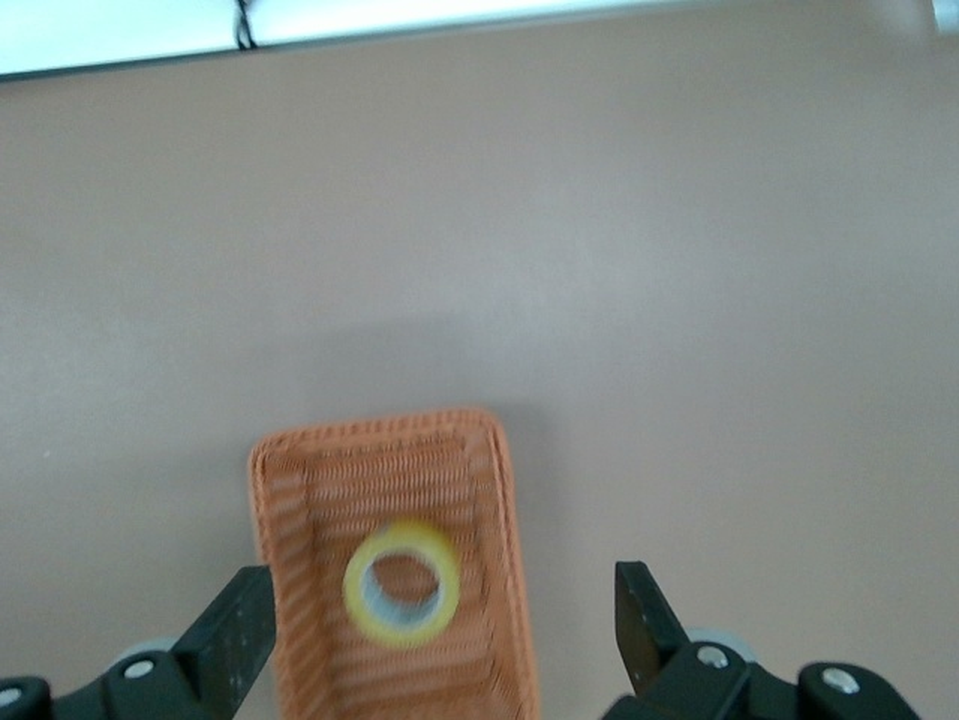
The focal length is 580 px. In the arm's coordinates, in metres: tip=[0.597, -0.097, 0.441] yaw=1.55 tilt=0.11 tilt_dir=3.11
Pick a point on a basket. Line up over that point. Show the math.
Basket: at (507, 599)
Going straight down, the gripper lands at: (468, 423)
Error right in the picture ~ 0.036 m
Error up in the picture ~ -0.169 m
Picture right, in the arm's axes = (cos(yaw), sin(yaw)) = (cos(1.55), sin(1.55)) = (0.021, 1.000)
Picture up, in the arm's axes = (-sin(yaw), cos(yaw)) = (-1.000, 0.021)
Move = error right * picture right + error up * picture up = 0.036 * (0.021, 1.000) + (-0.169) * (-1.000, 0.021) = (0.170, 0.032) m
Target = tip + move = (0.597, -0.097) + (0.170, 0.032) = (0.767, -0.065) m
Length of the move = sqrt(0.170**2 + 0.032**2) = 0.173 m
Already lined up (within 0.02 m)? 0.173 >= 0.02, so no
